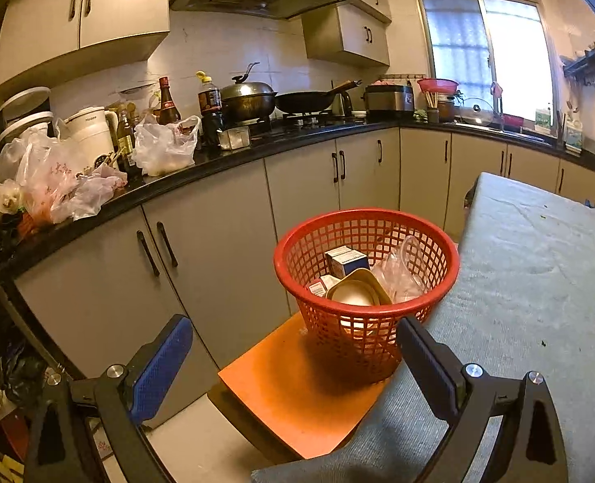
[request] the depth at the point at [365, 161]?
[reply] 119.4 cm
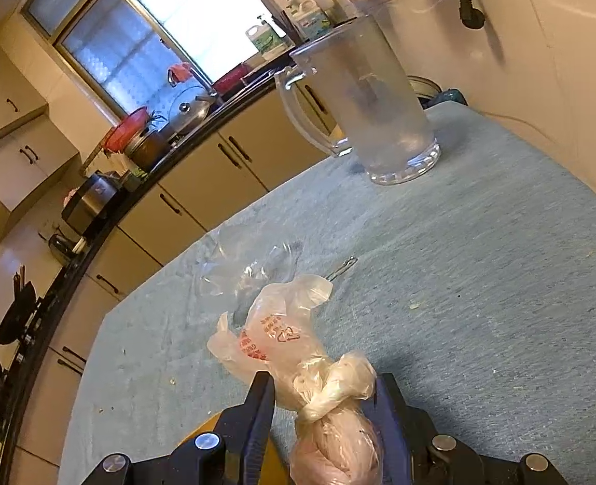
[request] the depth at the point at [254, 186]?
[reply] 138.7 cm
